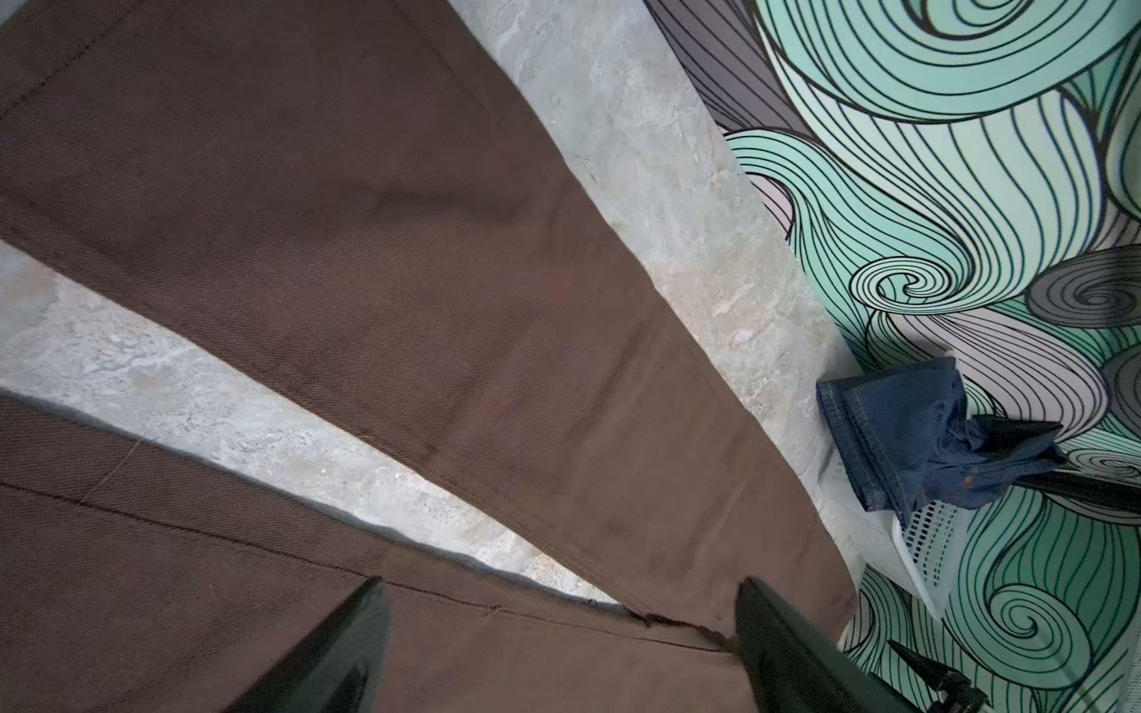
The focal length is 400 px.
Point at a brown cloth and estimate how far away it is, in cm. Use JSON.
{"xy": [290, 172], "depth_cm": 19.8}
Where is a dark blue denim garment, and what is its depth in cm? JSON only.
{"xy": [917, 454], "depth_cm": 47.1}
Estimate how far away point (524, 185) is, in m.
0.27
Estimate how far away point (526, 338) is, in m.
0.28
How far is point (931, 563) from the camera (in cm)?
66.3
